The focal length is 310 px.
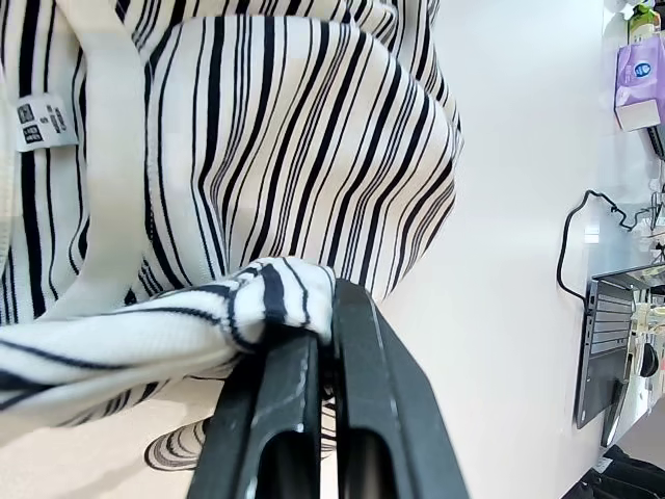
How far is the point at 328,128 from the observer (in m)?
0.131

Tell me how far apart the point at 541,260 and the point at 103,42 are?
17.89 inches

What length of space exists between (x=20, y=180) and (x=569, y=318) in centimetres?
60.3

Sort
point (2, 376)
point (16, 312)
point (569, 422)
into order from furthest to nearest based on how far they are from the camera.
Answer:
point (569, 422) > point (16, 312) > point (2, 376)

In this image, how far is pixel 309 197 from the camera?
0.439 feet

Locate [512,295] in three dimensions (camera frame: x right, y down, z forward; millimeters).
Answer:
(201, 31, 352)

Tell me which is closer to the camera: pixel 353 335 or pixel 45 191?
pixel 353 335

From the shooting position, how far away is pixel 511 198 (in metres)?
0.336

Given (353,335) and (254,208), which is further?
(254,208)

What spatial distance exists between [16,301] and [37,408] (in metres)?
0.066

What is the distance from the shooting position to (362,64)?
129 millimetres

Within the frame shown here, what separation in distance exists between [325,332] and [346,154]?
0.307 feet

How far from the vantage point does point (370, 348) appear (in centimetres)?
6.3

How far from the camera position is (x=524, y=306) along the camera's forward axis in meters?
0.372

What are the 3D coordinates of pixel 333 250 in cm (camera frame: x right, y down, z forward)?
(0.1, -0.8, 14.2)

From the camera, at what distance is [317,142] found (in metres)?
0.132

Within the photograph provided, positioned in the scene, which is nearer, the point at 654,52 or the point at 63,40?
the point at 63,40

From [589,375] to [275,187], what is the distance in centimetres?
66.4

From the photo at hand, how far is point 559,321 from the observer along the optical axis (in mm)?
451

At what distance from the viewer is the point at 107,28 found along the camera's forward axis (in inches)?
4.39

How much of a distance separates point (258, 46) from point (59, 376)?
0.120 metres

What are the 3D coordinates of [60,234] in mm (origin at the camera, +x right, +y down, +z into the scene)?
(-96, -12, 112)

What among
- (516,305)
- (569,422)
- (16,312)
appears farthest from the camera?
(569,422)
